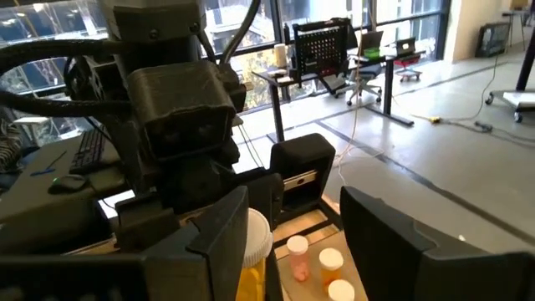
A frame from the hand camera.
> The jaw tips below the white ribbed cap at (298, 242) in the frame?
No.
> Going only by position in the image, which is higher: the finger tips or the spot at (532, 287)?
The finger tips are higher in the image.
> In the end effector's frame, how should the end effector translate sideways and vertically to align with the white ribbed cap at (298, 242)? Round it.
Shift 2 centimetres to the right and 17 centimetres down.
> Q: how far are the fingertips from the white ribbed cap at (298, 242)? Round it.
My estimate: 25 centimetres.
